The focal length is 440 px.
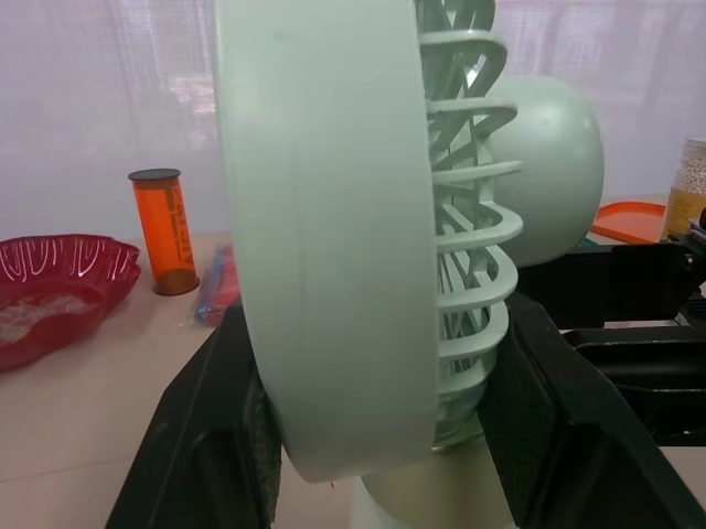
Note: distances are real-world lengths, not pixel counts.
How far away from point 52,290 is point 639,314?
1.706ft

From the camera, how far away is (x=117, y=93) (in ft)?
2.086

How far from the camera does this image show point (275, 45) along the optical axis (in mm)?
58

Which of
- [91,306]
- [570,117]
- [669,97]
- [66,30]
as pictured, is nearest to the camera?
[570,117]

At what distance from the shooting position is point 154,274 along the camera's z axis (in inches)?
18.10

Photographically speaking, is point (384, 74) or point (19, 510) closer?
point (384, 74)

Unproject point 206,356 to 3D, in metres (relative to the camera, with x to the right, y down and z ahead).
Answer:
(-0.023, 0.014, 0.067)

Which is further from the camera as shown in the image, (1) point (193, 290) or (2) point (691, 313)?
(1) point (193, 290)

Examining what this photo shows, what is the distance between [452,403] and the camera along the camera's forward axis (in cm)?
7.2

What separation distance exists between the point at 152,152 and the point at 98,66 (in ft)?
0.440

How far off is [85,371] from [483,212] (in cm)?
39.0

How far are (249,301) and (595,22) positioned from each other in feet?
3.011

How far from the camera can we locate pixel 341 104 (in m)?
0.058

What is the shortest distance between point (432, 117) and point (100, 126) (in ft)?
2.397

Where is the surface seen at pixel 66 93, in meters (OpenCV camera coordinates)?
(-0.420, -0.252, 0.629)

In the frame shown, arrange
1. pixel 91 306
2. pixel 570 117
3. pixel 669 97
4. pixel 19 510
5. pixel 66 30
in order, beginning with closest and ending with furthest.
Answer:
pixel 570 117 < pixel 19 510 < pixel 91 306 < pixel 66 30 < pixel 669 97

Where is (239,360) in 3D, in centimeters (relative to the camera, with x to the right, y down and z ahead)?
(-1.7, 1.4, 6.5)

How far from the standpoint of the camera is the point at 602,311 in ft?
0.434

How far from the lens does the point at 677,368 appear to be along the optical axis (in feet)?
0.333

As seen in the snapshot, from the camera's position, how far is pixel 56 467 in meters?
0.276

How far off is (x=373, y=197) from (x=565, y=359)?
0.037 m

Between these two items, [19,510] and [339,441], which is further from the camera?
[19,510]

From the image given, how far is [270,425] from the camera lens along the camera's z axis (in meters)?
0.067
